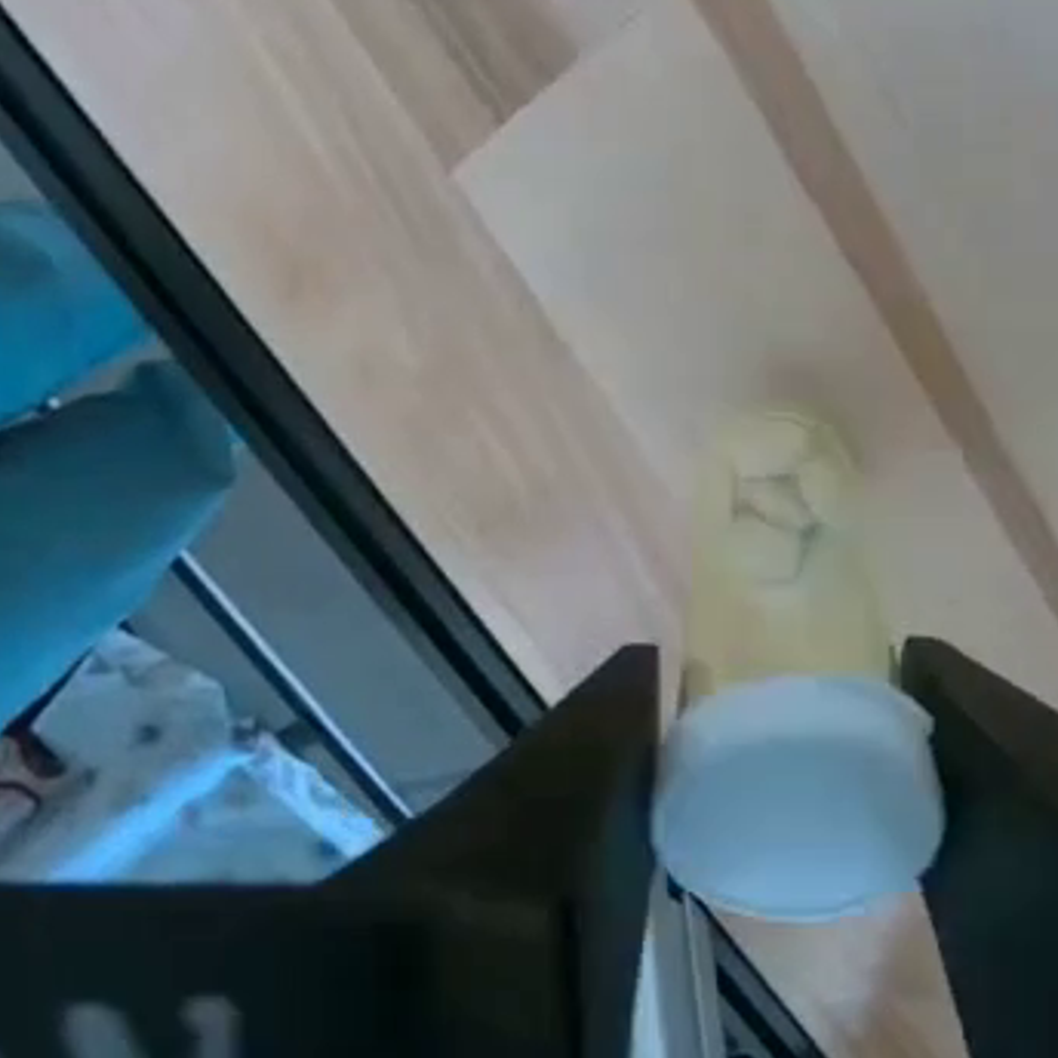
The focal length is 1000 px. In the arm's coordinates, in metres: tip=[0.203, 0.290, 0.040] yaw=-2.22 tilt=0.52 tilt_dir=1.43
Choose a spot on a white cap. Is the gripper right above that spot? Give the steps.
White cap: at (801, 785)
Where the gripper would land: (777, 686)
Offset right in the image ≈ 0.010 m
Offset up in the image ≈ 0.009 m (measured parallel to the ground, though from here the point appears below the landing spot)
Image right, in the arm's axes = (cos(yaw), sin(yaw)) = (cos(-2.22), sin(-2.22)) = (-0.605, -0.797)
Image up, in the arm's axes = (-sin(yaw), cos(yaw)) = (0.797, -0.605)
Move = offset right * image right + offset up * image up = 0.010 * (-0.605, -0.797) + 0.009 * (0.797, -0.605) = (0.001, -0.013) m
Target = tip + move = (0.203, 0.290) + (0.001, -0.013) = (0.204, 0.277) m
Length of the move = sqrt(0.001^2 + (-0.013)^2) = 0.013 m
Lined up (within 0.02 m)? 0.013 < 0.02, so yes
